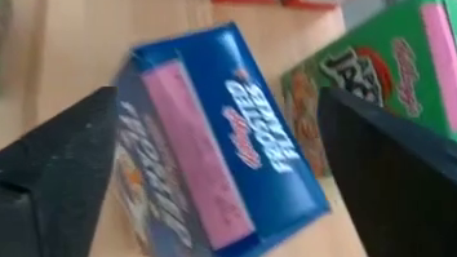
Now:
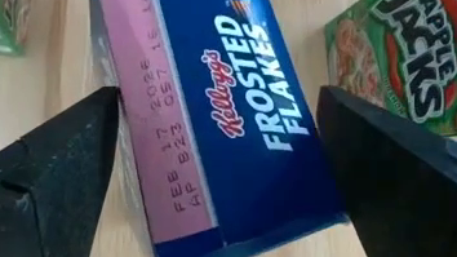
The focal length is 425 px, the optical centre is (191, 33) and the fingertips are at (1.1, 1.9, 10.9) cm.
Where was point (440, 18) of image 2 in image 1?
[372, 76]
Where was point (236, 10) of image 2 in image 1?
[240, 77]
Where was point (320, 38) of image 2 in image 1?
[278, 86]
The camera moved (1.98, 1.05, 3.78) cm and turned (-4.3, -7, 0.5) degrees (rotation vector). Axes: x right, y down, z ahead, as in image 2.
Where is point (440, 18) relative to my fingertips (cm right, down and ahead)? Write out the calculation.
Same point in image 1: (372, 76)
Lens distortion: small
Without the rotation = (372, 76) rotated by (4.3, 7, -0.5) degrees = (436, 44)
Shift in y = 44 - 18 = 26 px
Pixels from centre = 44 - 33 = 11 px
Depth = (focal length * move down - pixels from centre * move ahead) / shift = (425 * 1.05 - 11 * 3.78) / 26 = (446.25 - 41.58) / 26 = 404.67 / 26 = 15.6 cm
Right of the camera = (x - centre x) * depth / focal length = (440 - 191) * 15.6 / 425 = 9.1 cm
Down from the camera = (y - centre y) * depth / focal length = (18 - 33) * 15.6 / 425 = -0.6 cm
Offset = (right, down, depth) - fingertips = (9.1, -0.6, 15.6) - (1.1, 1.9, 10.9) = (8.0, -2.5, 4.7) cm
Between the fingers? no
